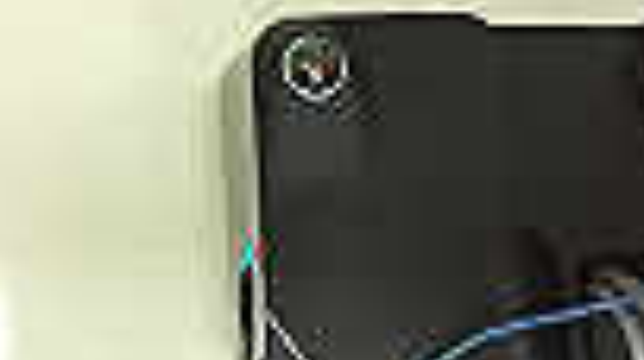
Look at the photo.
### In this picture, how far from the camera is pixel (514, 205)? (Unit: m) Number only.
0.462

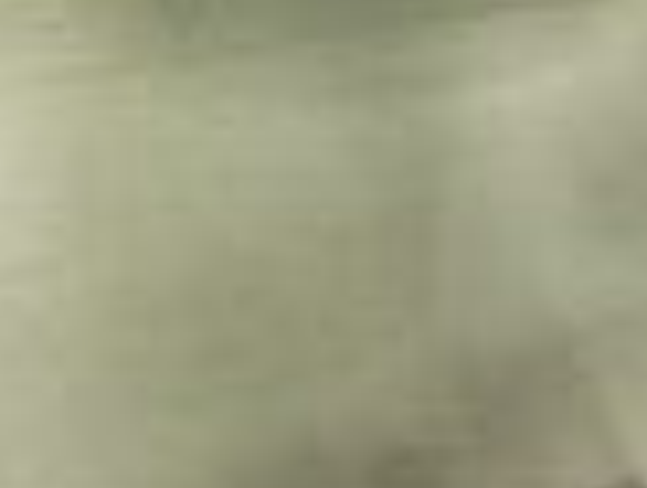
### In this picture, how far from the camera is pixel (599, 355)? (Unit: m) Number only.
1.110

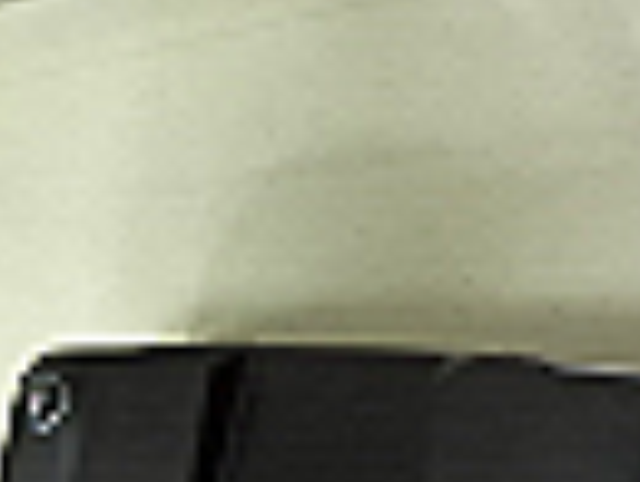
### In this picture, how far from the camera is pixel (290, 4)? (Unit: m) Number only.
1.125

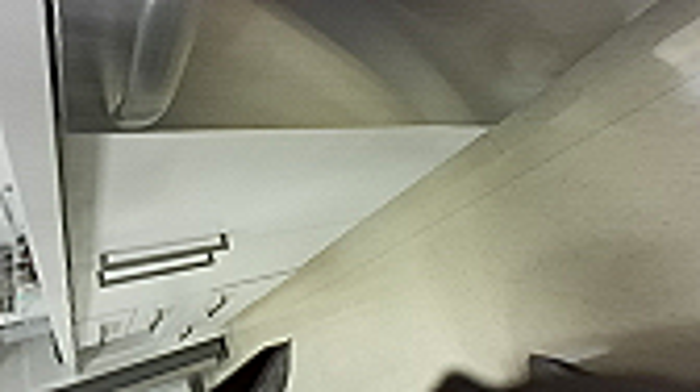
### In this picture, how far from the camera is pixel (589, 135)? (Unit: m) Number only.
0.723

